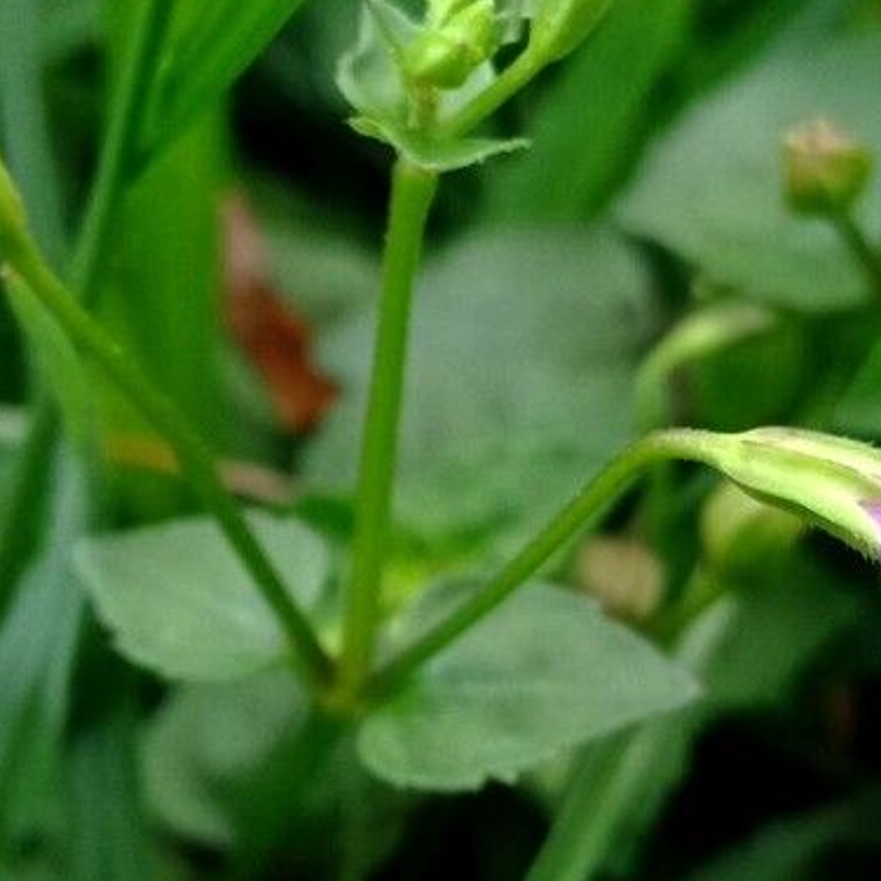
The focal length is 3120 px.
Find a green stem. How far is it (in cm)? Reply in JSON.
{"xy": [380, 420], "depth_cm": 13.9}
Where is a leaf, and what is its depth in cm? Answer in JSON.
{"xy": [497, 376], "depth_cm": 18.3}
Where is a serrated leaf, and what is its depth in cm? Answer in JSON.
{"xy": [516, 692], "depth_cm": 14.7}
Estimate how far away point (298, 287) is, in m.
0.19
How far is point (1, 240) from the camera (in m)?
0.14
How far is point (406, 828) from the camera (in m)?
0.17
